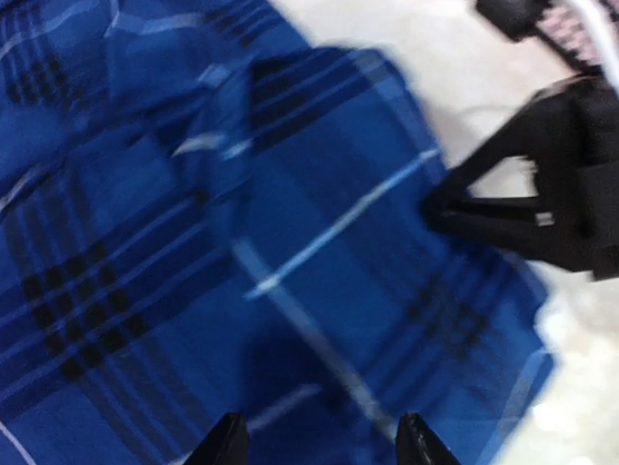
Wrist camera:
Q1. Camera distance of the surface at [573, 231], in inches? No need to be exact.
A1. 4

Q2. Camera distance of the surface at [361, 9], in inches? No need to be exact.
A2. 10

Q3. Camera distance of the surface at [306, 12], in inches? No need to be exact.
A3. 9

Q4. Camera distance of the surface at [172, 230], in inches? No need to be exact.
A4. 5

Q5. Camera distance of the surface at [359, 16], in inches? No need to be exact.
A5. 10

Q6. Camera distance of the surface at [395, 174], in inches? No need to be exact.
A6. 7

